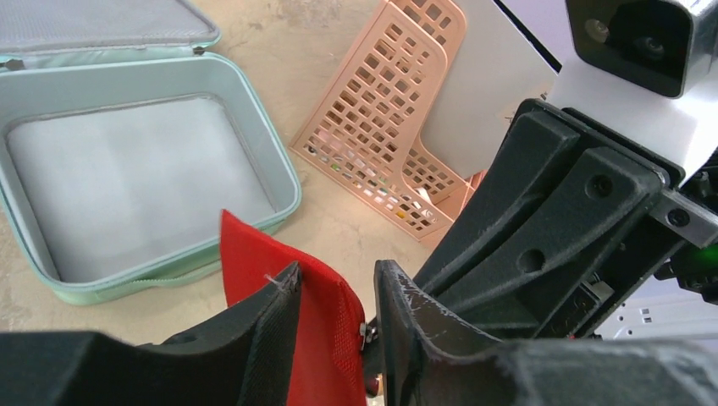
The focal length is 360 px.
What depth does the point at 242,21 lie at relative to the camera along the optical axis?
588 mm

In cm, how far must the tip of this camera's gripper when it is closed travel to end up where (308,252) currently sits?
35.6

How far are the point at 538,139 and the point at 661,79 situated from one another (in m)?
0.039

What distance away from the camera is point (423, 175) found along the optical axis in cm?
59.4

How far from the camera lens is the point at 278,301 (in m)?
0.100

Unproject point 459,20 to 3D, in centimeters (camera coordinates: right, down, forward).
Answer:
(10.2, -19.9, 38.7)

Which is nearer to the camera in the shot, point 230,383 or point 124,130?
point 230,383

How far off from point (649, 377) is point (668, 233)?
0.124m

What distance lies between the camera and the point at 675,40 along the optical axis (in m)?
0.101

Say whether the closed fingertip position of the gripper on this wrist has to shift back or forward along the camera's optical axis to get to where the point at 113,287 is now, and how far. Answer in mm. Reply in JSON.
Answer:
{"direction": "forward", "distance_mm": 172}

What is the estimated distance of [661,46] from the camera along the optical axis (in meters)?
0.106

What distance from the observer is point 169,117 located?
0.462 m

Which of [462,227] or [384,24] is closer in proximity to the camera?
[462,227]

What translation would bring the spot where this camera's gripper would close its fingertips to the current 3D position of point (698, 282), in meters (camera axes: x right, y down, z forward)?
(0.199, 0.019, 0.057)

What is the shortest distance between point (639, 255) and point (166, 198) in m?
0.447

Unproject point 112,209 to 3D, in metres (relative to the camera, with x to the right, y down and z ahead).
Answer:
(-0.277, 0.003, 0.396)

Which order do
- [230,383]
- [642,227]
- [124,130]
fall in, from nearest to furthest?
[230,383] < [642,227] < [124,130]

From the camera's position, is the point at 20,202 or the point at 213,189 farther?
the point at 213,189

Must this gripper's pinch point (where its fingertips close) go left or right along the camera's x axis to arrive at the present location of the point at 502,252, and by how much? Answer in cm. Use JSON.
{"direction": "right", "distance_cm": 5.9}

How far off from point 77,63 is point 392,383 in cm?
43.7

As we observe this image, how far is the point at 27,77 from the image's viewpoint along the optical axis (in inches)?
13.44

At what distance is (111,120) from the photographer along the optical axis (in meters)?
0.427

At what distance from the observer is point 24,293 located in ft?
1.114

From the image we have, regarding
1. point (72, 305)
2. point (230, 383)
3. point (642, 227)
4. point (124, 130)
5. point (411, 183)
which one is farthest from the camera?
point (411, 183)

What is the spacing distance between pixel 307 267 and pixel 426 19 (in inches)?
14.18

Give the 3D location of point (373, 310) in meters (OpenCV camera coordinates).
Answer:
(0.013, 0.146, 0.508)
